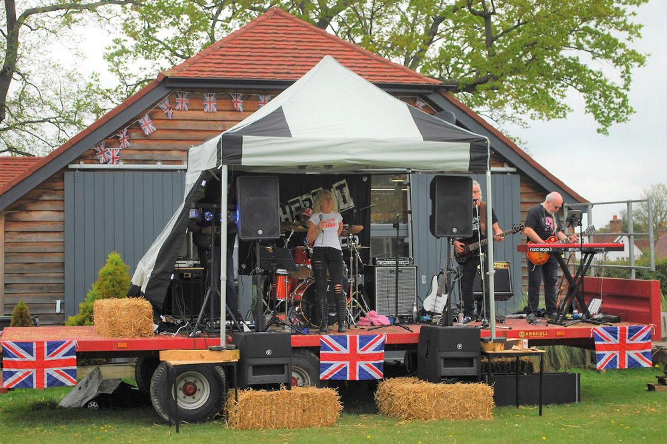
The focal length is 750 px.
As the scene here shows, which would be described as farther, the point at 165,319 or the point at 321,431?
the point at 165,319

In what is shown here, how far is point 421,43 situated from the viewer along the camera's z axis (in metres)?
20.4

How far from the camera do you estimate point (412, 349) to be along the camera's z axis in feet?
26.3

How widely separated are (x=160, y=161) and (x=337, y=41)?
12.7ft

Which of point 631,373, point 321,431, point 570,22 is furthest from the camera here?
point 570,22

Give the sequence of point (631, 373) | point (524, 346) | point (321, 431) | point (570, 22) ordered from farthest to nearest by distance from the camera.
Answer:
point (570, 22) > point (631, 373) > point (524, 346) > point (321, 431)

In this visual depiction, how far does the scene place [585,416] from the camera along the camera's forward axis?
7.11 m

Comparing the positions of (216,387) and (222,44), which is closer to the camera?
(216,387)

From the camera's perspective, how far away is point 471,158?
741cm

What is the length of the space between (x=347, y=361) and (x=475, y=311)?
2188 mm

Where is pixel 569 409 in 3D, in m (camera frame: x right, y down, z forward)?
(2.39, 1.90, 7.61)

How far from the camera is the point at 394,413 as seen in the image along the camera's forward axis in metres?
7.10

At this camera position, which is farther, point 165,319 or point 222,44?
point 222,44

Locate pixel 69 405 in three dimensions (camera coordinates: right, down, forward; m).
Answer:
(-2.82, 1.96, 8.03)

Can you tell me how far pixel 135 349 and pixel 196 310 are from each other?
61.2 inches

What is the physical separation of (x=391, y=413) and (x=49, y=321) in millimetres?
6126

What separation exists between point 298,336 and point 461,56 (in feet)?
50.2

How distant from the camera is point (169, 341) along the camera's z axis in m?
7.14

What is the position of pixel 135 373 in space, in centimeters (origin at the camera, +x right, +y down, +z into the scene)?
(-224, 171, 848)

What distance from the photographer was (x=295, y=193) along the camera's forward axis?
33.1 ft

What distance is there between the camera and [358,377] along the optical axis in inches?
291

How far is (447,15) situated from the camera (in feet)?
67.5

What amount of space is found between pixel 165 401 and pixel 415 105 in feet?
22.3
